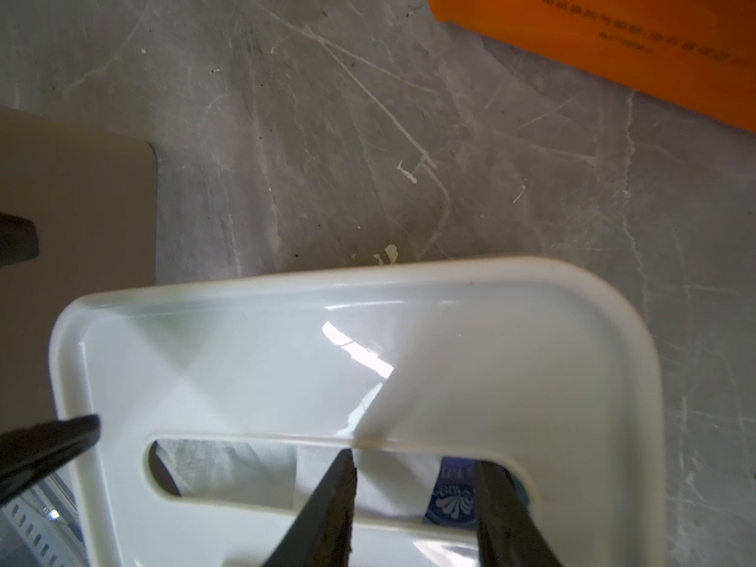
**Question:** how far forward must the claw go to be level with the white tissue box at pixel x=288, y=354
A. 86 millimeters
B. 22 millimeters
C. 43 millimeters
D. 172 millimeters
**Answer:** B.

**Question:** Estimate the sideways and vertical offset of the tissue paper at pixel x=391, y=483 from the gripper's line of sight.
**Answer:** left 6 millimeters and down 16 millimeters

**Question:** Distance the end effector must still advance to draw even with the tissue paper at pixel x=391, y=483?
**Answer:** 5 millimeters

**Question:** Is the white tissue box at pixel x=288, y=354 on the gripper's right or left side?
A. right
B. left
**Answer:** B.

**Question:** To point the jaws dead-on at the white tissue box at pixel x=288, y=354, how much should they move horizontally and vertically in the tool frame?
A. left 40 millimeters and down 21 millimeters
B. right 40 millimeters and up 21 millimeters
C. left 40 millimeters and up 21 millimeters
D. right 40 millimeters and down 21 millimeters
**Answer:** C.

